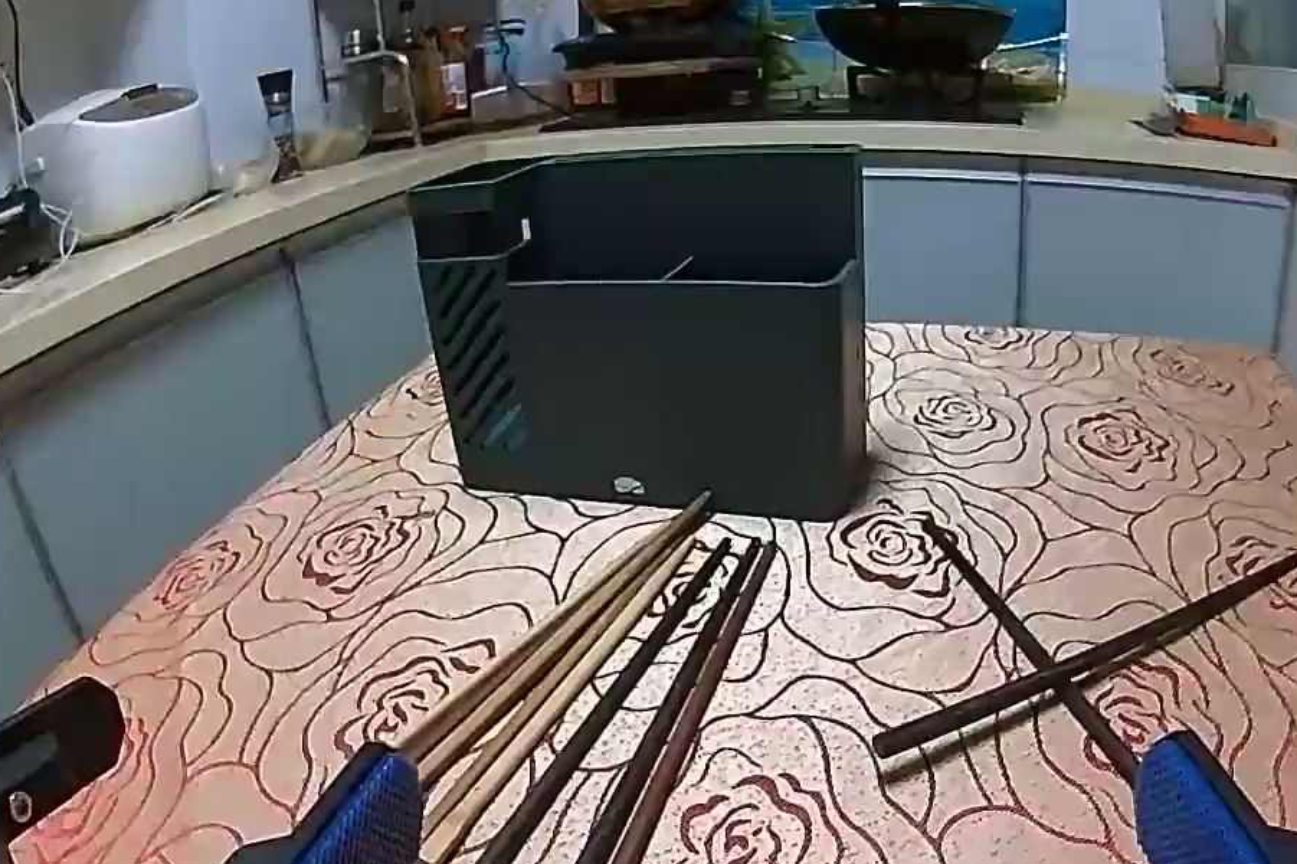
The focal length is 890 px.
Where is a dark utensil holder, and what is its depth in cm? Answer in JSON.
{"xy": [645, 329], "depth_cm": 38.3}
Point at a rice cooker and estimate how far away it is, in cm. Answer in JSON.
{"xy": [110, 160], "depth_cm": 85.1}
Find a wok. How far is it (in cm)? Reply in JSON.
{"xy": [901, 36], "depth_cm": 119.1}
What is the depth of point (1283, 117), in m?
1.03
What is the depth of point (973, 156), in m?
1.10
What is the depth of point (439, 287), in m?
0.40
